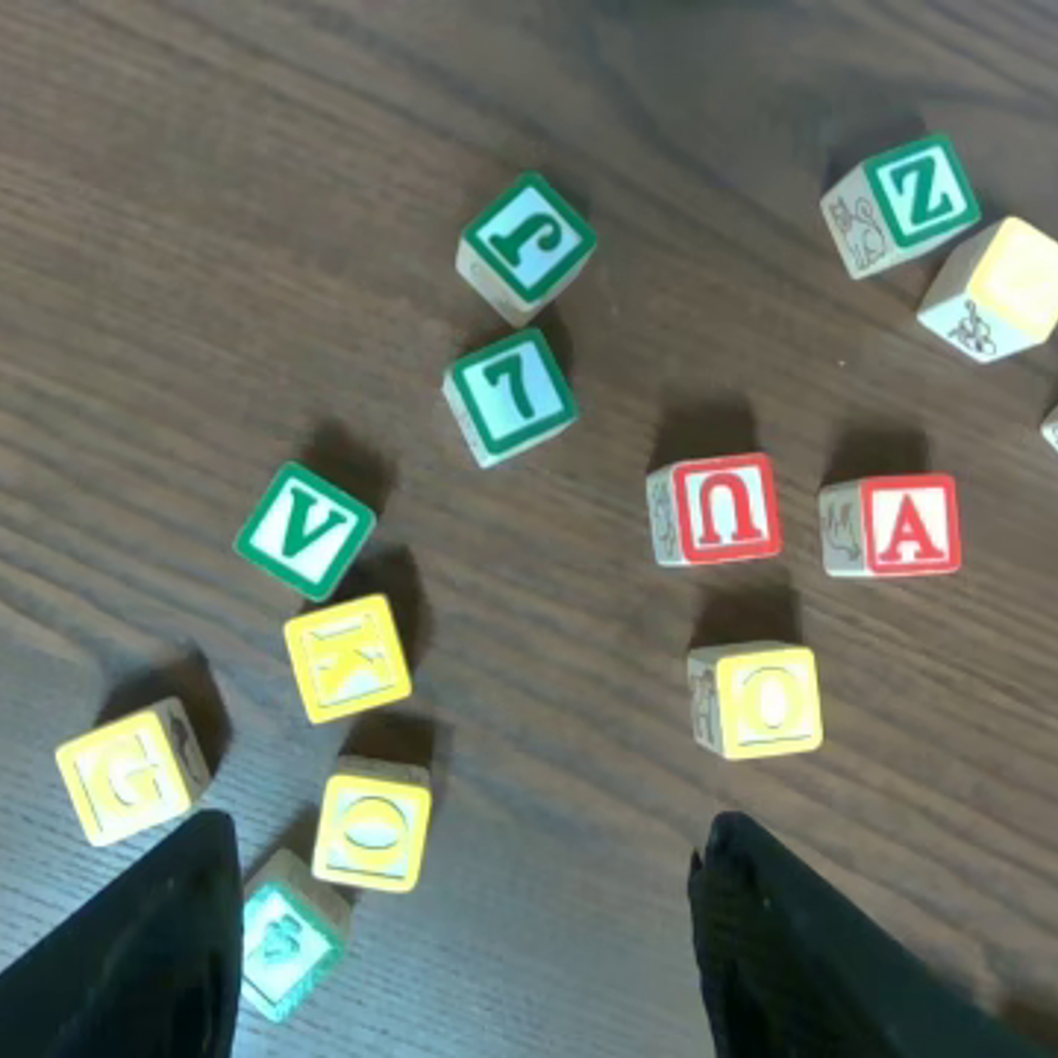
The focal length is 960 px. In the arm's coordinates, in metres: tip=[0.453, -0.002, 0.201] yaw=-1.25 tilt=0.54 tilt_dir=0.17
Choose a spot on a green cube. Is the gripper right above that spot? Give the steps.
Green cube: at (310, 527)
Where the gripper would land: (400, 696)
Gap right in the picture ≈ -0.026 m
Gap up in the picture ≈ 0.048 m
Picture right, in the arm's axes = (cos(yaw), sin(yaw)) = (cos(-1.25), sin(-1.25)) = (0.315, -0.949)
Picture up, in the arm's axes = (-sin(yaw), cos(yaw)) = (0.949, 0.315)
Move = gap right × picture right + gap up × picture up = -0.026 × (0.315, -0.949) + 0.048 × (0.949, 0.315) = (0.037, 0.040) m
New position = tip + move = (0.453, -0.002) + (0.037, 0.040) = (0.490, 0.038) m
Distance to move = √(0.037² + 0.040²) = 0.054 m
Lined up (within 0.02 m)? 0.054 ≥ 0.02, so no
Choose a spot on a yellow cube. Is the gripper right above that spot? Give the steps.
Yellow cube: at (342, 636)
Where the gripper would land: (400, 696)
Gap right in the picture ≈ -0.016 m
Gap up in the picture ≈ 0.017 m
Picture right, in the arm's axes = (cos(yaw), sin(yaw)) = (cos(-1.25), sin(-1.25)) = (0.315, -0.949)
Picture up, in the arm's axes = (-sin(yaw), cos(yaw)) = (0.949, 0.315)
Move = gap right × picture right + gap up × picture up = -0.016 × (0.315, -0.949) + 0.017 × (0.949, 0.315) = (0.011, 0.021) m
New position = tip + move = (0.453, -0.002) + (0.011, 0.021) = (0.464, 0.019) m
Distance to move = √(0.011² + 0.021²) = 0.024 m
Lined up (within 0.02 m)? 0.024 ≥ 0.02, so no
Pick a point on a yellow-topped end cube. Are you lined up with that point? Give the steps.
Yellow-topped end cube: at (374, 821)
Where the gripper would land: (400, 696)
Gap right in the picture ≈ -0.006 m
Gap up in the picture ≈ -0.035 m
Picture right, in the arm's axes = (cos(yaw), sin(yaw)) = (cos(-1.25), sin(-1.25)) = (0.315, -0.949)
Picture up, in the arm's axes = (-sin(yaw), cos(yaw)) = (0.949, 0.315)
Move = gap right × picture right + gap up × picture up = -0.006 × (0.315, -0.949) + (-0.035) × (0.949, 0.315) = (-0.035, -0.005) m
New position = tip + move = (0.453, -0.002) + (-0.035, -0.005) = (0.418, -0.007) m
Distance to move = √((-0.035)² + (-0.005)²) = 0.035 m
Lined up (within 0.02 m)? 0.035 ≥ 0.02, so no
